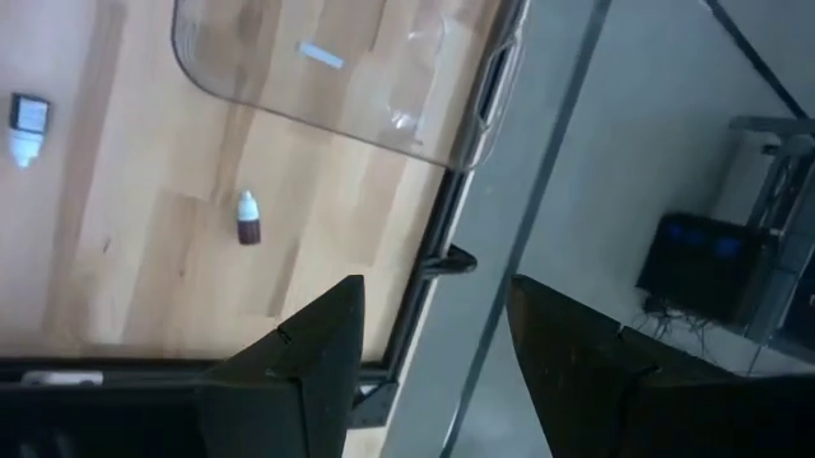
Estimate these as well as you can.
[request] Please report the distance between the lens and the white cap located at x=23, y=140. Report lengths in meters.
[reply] 0.276m
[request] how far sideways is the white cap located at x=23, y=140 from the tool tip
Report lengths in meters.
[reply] left: 0.269m
